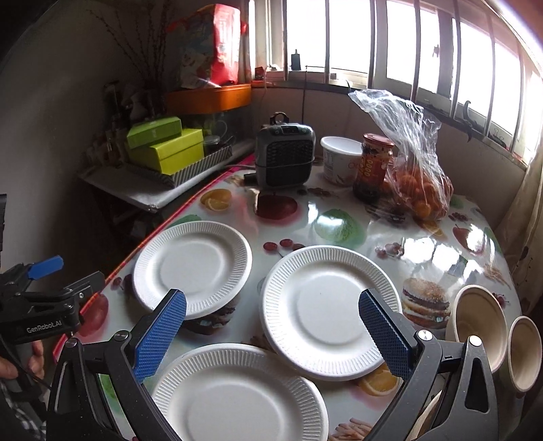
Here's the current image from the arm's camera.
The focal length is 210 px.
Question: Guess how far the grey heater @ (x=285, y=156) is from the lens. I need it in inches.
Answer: 14.7 inches

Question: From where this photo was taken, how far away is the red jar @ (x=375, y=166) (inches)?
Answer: 13.9 inches

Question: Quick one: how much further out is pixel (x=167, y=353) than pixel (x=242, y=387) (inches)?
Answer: 1.1 inches

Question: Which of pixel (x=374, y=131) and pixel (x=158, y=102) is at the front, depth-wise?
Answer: pixel (x=374, y=131)

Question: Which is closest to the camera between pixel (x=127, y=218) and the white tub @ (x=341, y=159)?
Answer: the white tub @ (x=341, y=159)

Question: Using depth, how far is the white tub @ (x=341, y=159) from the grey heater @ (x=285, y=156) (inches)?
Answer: 5.0 inches

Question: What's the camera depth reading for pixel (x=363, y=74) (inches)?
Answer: 18.1 inches

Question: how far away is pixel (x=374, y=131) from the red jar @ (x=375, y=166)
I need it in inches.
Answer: 11.4 inches

